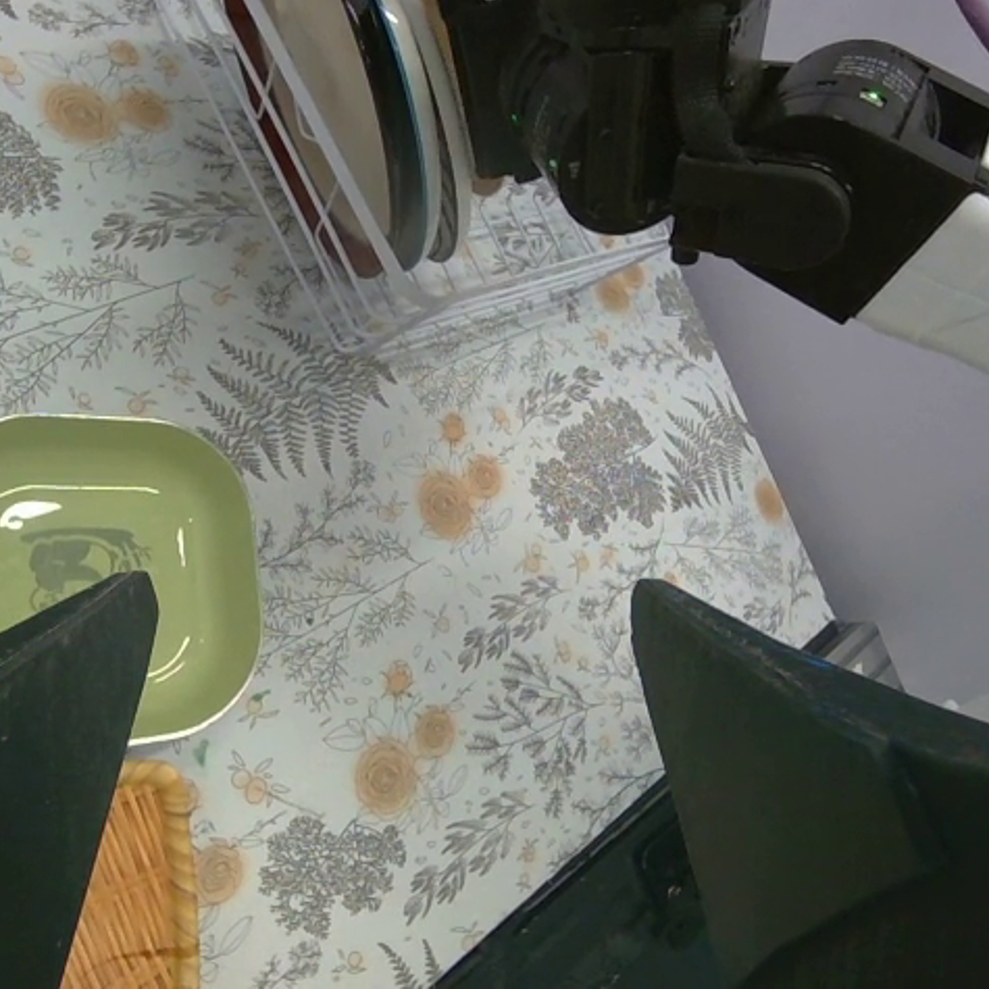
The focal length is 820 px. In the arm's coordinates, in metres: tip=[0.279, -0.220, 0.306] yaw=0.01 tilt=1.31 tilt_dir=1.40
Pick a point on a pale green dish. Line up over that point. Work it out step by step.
Pale green dish: at (42, 504)
Spot straight below the gripper: (45, 728)
Offset right in the image ≈ -0.021 m
Offset up in the image ≈ 0.097 m
Image right, in the arm's axes = (cos(yaw), sin(yaw)) = (cos(0.01), sin(0.01)) = (1.000, 0.010)
Image up, in the arm's axes = (-sin(yaw), cos(yaw)) = (-0.010, 1.000)
Move = offset right × image right + offset up × image up = -0.021 × (1.000, 0.010) + 0.097 × (-0.010, 1.000) = (-0.022, 0.097) m
Goal = tip + move = (0.279, -0.220) + (-0.022, 0.097) = (0.257, -0.123) m
Length of the move = √((-0.022)² + 0.097²) = 0.099 m
Lined up already (within 0.02 m)? 0.099 ≥ 0.02, so no
